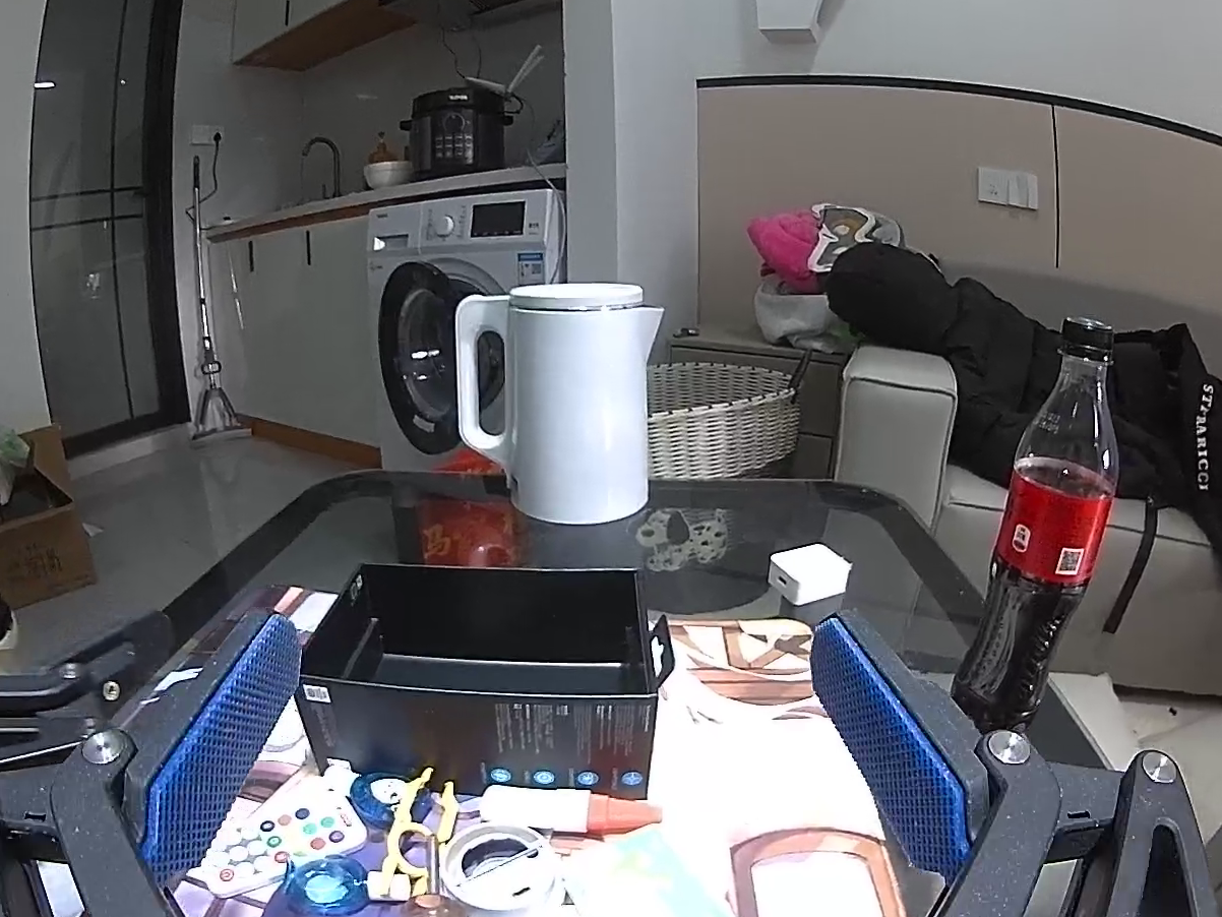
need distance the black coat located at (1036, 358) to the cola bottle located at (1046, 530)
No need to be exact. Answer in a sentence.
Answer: It's about 1034 mm.
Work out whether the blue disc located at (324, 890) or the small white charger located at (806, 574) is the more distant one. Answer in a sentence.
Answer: The small white charger lies farther out.
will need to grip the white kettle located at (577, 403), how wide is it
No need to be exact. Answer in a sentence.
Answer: I'd estimate 197 mm.
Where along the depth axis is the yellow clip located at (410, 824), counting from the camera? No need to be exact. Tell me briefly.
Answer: About 242 mm.
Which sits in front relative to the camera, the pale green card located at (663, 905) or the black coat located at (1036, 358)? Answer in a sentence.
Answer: It looks like the pale green card is nearer.
